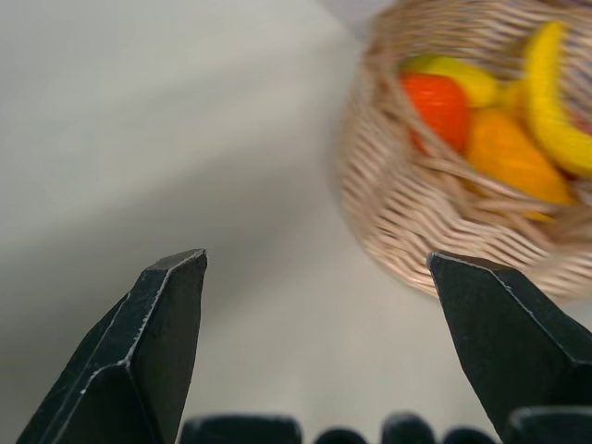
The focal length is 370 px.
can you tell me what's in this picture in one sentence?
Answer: a wicker basket holding colorful fruit-like items sits on a pale surface, with two dark gripper fingers reaching in from the bottom of the view.
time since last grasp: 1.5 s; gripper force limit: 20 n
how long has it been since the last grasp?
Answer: it's been 1.5 s since the last grasp.
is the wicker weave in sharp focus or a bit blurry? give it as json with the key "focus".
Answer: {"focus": "a bit blurry"}
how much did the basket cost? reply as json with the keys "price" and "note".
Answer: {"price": null, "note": "can't tell the price from a photo"}
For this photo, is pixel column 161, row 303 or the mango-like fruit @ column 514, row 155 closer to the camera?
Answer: pixel column 161, row 303
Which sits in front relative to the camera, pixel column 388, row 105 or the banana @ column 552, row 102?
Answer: pixel column 388, row 105
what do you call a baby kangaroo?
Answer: a baby kangaroo is called a joey.
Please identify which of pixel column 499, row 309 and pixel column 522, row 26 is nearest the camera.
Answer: pixel column 499, row 309
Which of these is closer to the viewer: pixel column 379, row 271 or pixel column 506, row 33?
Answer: pixel column 379, row 271
